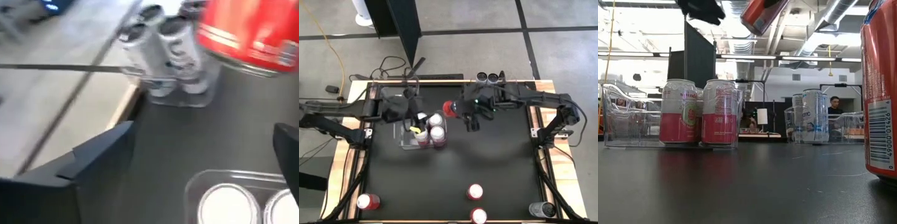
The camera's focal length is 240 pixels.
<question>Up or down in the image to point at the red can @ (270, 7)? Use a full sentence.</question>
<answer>Aiming the end effector at the red can @ (270, 7) requires, in the camera image, a move up.</answer>
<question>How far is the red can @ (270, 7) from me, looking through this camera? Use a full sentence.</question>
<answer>The z-distance from the camera to the red can @ (270, 7) is 5.5 inches.</answer>
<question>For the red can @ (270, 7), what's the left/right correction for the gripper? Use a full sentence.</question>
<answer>Measured sideways from the fingers, the position of the red can @ (270, 7) is 1.6 inches right.</answer>
